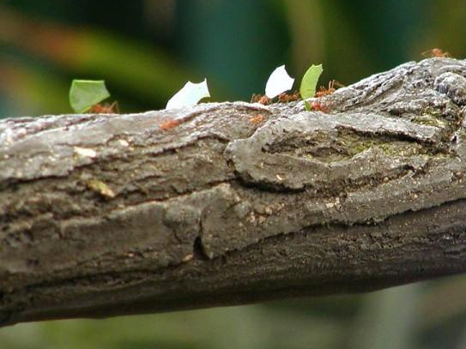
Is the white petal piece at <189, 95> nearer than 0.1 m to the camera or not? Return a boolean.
false
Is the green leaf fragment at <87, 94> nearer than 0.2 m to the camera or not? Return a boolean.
false
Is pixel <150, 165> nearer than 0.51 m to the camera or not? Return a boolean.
true
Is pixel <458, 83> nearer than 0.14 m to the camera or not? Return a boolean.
false
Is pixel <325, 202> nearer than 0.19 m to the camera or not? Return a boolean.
false
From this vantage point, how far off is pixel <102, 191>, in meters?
approximately 0.272 m
